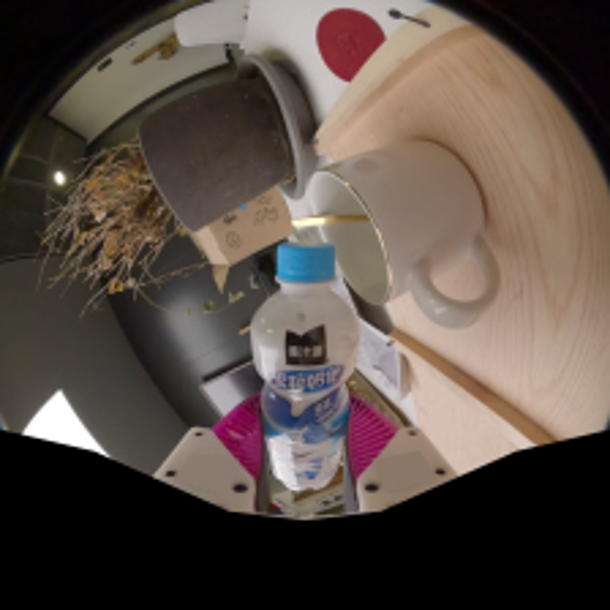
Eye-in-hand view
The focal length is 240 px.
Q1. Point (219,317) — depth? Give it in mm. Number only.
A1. 2312

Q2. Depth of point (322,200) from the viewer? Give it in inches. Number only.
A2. 5.8

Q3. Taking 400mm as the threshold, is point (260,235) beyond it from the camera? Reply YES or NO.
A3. YES

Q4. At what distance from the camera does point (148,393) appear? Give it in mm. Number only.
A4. 2110

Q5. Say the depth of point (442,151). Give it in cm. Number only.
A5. 9.5

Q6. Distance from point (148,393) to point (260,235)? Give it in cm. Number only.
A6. 253.9

